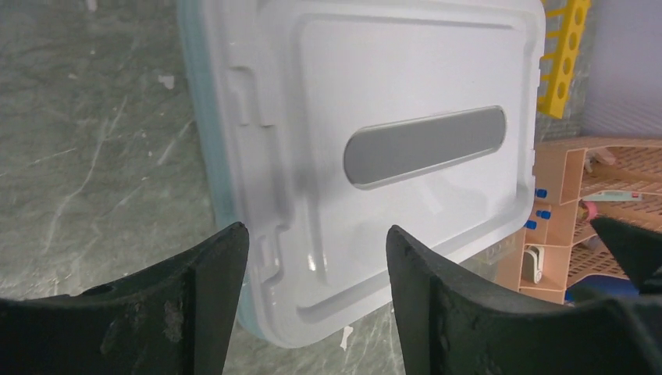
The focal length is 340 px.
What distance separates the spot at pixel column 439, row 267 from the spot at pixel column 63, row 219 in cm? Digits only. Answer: 28.4
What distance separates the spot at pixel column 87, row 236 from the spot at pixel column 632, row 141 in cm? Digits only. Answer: 85.9
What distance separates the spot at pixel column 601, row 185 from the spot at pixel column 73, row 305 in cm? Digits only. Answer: 81.6
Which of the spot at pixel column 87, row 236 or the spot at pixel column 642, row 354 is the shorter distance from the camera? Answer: spot at pixel column 642, row 354
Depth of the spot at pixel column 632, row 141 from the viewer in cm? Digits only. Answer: 63.1
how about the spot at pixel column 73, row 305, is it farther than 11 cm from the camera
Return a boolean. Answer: False
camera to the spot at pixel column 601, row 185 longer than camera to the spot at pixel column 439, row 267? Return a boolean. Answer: True
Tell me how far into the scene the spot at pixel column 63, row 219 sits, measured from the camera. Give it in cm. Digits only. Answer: 25.4
